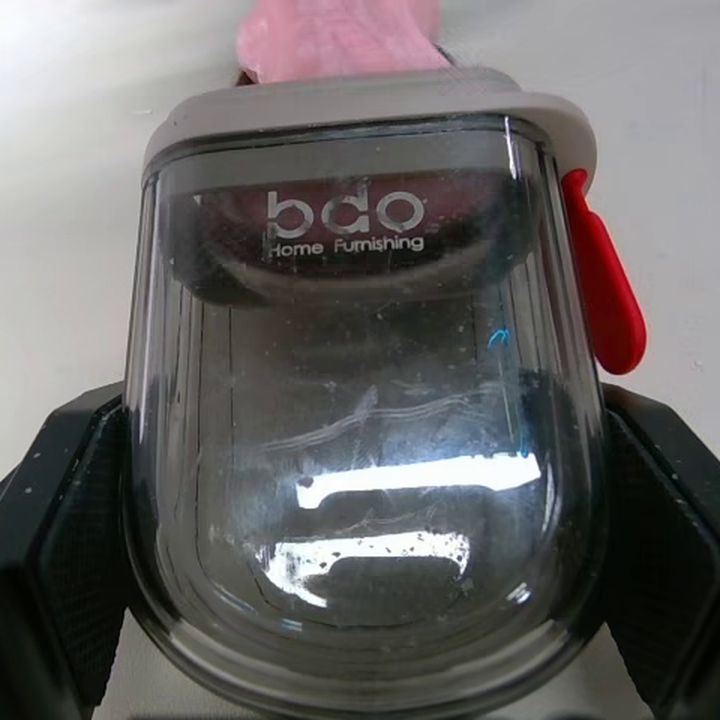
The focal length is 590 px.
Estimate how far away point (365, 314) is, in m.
0.08
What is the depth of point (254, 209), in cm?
8.4
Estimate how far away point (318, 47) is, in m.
0.13
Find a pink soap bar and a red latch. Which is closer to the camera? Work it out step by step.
Pink soap bar: at (291, 38), depth ≈ 13.1 cm
Red latch: at (615, 321), depth ≈ 8.8 cm
Compare the depths: 8.8 < 13.1
Closer: red latch
